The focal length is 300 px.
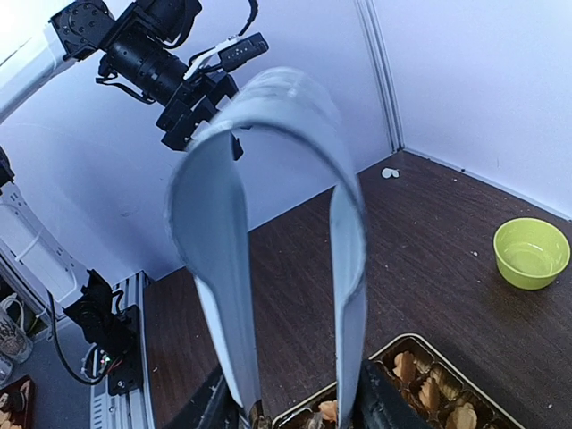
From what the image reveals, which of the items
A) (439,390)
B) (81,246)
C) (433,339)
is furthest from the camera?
(81,246)

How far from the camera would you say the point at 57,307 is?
22.50 inches

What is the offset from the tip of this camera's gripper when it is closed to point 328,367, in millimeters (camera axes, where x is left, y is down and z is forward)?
(-45, 137, 247)

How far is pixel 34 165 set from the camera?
45.4 cm

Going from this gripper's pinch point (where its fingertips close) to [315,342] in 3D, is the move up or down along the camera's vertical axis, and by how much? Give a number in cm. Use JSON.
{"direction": "down", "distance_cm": 11.8}

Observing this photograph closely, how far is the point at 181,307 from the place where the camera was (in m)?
0.51

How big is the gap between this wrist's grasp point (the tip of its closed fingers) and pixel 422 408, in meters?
0.22

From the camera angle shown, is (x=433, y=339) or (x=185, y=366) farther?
(x=185, y=366)

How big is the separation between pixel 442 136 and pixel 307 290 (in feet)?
1.52

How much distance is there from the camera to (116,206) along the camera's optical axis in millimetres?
563

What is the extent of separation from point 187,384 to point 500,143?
2.217 feet

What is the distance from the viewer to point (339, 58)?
0.63m

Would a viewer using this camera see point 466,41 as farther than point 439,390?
Yes

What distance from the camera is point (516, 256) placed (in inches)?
13.65

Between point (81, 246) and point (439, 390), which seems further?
point (81, 246)

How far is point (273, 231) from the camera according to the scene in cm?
61.4

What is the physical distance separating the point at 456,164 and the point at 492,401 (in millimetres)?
547

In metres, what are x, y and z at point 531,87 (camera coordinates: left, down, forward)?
(-0.393, -0.204, 0.356)

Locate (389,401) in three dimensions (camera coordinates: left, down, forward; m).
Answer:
(-0.025, 0.048, 0.064)

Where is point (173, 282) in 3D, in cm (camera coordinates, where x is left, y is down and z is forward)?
(23.7, 14.3, 57.4)

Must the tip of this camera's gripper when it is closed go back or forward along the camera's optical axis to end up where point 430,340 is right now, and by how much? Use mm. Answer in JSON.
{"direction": "forward", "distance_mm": 227}

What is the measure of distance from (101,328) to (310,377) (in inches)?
12.63

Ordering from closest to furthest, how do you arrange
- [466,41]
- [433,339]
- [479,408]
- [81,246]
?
[479,408] → [433,339] → [466,41] → [81,246]

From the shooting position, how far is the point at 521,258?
343 mm

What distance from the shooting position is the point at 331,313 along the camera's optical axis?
40.8 cm

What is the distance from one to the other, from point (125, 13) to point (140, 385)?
51.0 centimetres

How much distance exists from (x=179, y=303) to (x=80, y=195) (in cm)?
30.4
